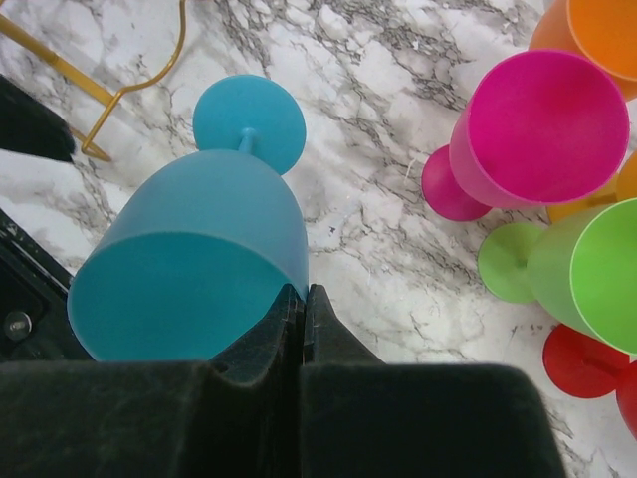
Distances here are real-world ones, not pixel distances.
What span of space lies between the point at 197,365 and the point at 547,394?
41.5cm

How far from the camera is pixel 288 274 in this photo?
0.12 m

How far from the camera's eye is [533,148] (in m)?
0.27

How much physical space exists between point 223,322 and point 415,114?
0.29 metres

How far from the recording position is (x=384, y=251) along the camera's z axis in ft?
1.23

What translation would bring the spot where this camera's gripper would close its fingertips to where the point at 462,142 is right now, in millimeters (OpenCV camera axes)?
(86, -75, 71)

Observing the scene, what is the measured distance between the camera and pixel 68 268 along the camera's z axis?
15.88 inches

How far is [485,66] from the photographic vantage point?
1.212ft

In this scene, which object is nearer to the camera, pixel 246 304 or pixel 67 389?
pixel 67 389

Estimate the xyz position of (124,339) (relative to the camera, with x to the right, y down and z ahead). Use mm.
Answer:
(-75, 37, 147)

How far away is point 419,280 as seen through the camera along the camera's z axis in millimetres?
372

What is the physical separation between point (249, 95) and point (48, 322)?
0.34 metres

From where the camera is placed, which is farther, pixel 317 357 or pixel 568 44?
pixel 568 44

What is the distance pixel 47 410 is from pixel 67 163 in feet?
1.50

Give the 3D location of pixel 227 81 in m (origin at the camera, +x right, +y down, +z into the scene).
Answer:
(-0.058, -0.099, 0.240)

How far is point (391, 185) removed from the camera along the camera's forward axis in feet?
1.23

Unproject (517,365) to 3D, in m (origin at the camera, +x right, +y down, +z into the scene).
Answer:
(0.183, 0.116, 0.362)

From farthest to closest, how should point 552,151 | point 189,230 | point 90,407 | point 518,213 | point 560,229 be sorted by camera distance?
1. point 518,213
2. point 552,151
3. point 560,229
4. point 189,230
5. point 90,407

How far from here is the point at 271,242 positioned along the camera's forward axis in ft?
0.41

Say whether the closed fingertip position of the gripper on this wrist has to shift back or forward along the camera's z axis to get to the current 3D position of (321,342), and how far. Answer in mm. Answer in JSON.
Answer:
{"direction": "back", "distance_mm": 62}

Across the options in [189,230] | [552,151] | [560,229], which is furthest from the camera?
[552,151]

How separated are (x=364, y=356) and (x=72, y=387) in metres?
0.06

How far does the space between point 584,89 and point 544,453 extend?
25.0 cm

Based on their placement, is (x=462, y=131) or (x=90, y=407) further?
(x=462, y=131)

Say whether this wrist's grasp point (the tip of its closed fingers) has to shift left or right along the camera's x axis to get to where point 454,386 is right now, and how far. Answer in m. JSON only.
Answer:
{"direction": "right", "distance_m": 0.017}

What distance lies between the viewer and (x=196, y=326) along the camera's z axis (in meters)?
0.17

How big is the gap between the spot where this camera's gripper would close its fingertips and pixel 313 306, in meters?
0.04
